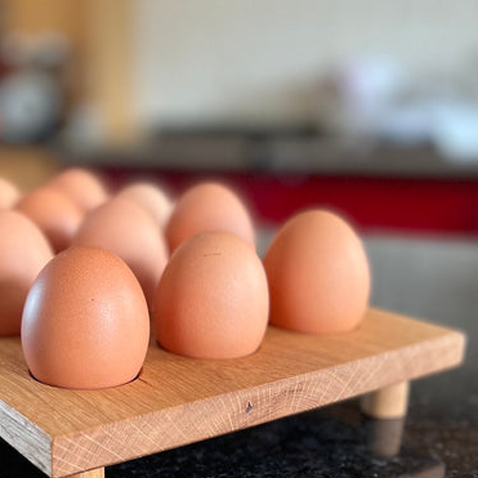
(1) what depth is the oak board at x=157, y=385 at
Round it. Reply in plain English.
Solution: 20 inches, roughly.
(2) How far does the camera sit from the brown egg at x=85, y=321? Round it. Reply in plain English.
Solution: 19 inches or so.
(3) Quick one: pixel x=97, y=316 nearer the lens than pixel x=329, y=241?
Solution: Yes.
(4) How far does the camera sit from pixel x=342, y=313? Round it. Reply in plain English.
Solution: Looks like 22 inches.
